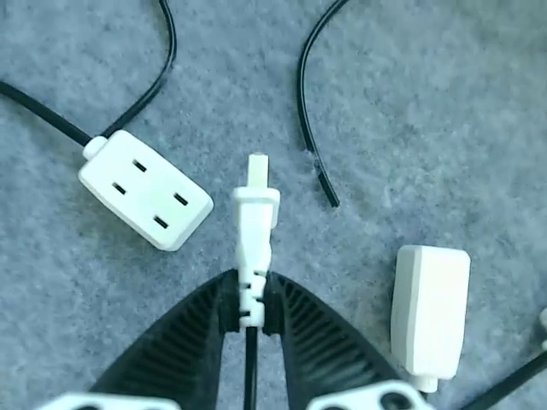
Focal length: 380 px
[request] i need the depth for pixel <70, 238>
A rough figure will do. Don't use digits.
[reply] seventeen centimetres
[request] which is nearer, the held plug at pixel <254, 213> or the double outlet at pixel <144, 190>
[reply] the held plug
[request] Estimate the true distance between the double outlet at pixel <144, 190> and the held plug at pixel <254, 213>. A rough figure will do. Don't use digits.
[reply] five centimetres
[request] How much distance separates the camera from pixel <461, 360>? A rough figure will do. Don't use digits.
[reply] seventeen centimetres
